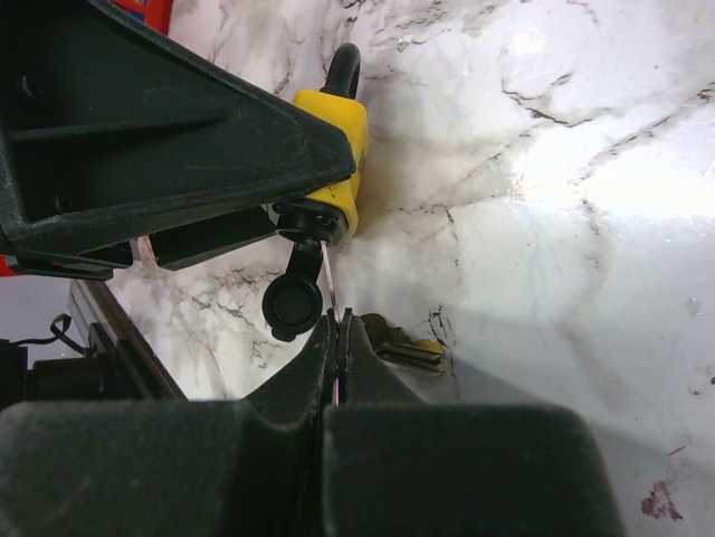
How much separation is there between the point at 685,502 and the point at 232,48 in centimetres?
29.4

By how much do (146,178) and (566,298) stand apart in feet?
0.36

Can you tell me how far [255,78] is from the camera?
0.24m

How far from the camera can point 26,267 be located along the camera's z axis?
11.7cm

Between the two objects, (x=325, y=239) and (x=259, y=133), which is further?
(x=325, y=239)

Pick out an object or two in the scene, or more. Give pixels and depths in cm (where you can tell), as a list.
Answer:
- thin pale strand (326, 263)
- key (411, 354): 14.3 cm

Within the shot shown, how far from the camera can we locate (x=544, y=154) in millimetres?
117

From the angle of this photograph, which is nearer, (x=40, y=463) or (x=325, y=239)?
(x=40, y=463)

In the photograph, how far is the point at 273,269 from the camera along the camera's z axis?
0.717 ft

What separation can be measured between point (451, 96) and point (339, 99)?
0.04 meters

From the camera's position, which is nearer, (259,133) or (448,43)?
(259,133)

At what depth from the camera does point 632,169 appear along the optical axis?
3.97 inches

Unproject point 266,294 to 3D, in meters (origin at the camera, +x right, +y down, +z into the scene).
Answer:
(-0.035, 0.009, 0.162)

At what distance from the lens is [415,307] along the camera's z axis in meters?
0.15

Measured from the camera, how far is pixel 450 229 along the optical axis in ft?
0.46

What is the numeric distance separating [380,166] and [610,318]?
95 millimetres

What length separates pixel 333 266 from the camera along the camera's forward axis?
18.3cm

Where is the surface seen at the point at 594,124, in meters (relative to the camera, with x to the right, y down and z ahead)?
(0.058, -0.036, 0.108)
